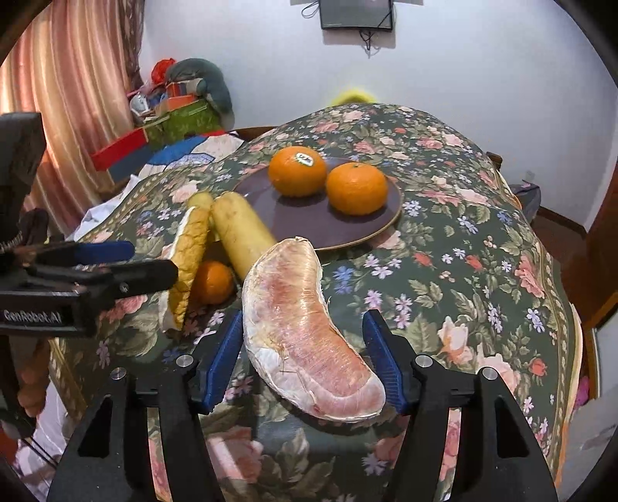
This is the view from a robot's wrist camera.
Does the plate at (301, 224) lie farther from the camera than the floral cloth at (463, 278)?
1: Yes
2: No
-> 1
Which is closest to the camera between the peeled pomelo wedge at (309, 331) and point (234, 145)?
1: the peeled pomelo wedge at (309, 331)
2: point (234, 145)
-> 1
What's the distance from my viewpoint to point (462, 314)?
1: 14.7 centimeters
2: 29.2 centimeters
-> 1
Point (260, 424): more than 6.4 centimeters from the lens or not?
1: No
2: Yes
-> 2
